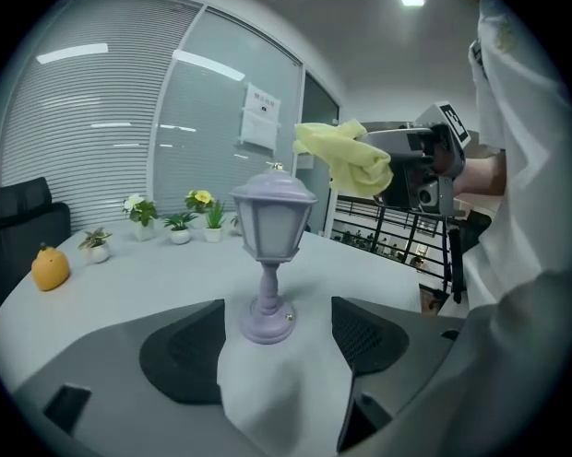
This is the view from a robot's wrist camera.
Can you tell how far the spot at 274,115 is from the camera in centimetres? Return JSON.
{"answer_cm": 98.2}
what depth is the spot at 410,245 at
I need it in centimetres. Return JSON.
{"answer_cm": 125.1}
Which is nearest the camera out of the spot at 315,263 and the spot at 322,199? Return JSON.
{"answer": "spot at 315,263"}
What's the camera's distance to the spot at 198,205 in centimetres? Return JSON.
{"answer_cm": 46.6}
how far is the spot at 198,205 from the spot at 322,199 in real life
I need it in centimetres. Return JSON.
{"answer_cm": 199.6}
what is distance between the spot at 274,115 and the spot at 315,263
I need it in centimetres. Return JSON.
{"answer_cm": 123.0}
